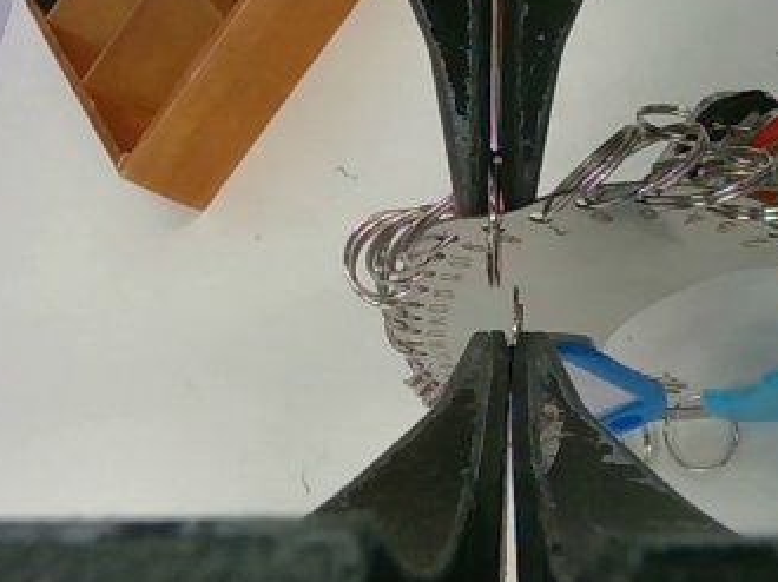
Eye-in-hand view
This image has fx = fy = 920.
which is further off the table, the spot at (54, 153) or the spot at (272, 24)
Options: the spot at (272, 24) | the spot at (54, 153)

the spot at (272, 24)

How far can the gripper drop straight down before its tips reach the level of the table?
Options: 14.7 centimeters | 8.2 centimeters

14.7 centimeters

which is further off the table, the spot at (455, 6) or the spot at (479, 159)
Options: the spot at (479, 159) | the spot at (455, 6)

the spot at (455, 6)

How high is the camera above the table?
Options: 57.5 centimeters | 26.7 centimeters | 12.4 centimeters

26.7 centimeters

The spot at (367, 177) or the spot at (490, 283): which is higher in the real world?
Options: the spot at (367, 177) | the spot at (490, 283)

the spot at (490, 283)

